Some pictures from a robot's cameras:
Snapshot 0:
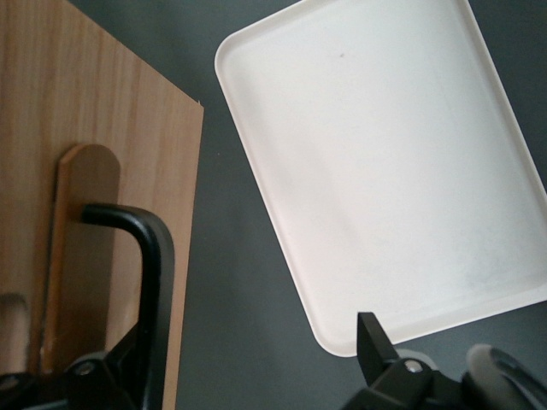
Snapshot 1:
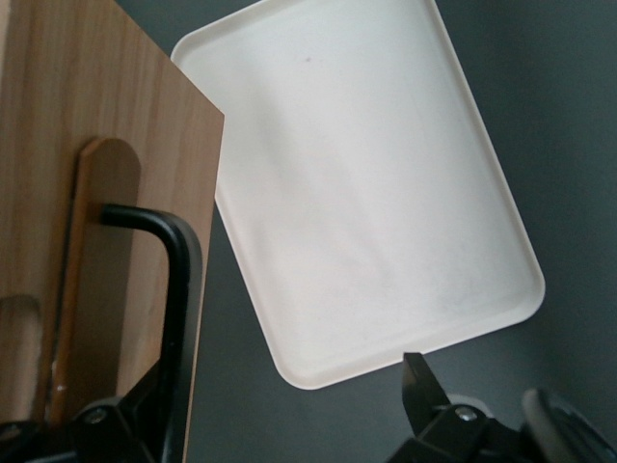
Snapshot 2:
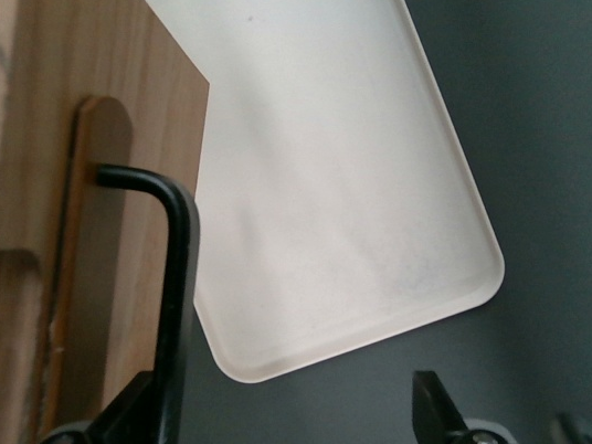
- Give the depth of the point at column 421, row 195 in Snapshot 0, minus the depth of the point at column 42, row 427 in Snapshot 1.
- 24.4 cm
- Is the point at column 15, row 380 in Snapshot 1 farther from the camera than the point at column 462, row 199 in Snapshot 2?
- No
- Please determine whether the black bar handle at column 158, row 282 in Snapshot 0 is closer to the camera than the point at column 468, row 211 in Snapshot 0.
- Yes
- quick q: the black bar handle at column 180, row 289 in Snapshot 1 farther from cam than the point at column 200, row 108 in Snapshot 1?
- No
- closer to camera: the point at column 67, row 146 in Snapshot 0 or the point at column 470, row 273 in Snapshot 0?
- The point at column 67, row 146 in Snapshot 0
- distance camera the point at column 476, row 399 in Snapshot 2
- ~36.8 cm
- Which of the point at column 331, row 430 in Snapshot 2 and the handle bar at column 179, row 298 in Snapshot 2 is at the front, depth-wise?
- The handle bar at column 179, row 298 in Snapshot 2
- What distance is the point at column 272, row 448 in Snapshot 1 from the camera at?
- ~38.4 cm
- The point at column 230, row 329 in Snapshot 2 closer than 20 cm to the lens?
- No
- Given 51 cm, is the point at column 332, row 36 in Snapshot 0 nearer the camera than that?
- Yes
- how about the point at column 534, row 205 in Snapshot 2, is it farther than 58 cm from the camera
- No
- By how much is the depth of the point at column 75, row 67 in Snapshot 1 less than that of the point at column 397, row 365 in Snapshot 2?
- 26.3 cm
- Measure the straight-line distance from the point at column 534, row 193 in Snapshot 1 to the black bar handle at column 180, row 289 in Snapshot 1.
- ~35.0 cm
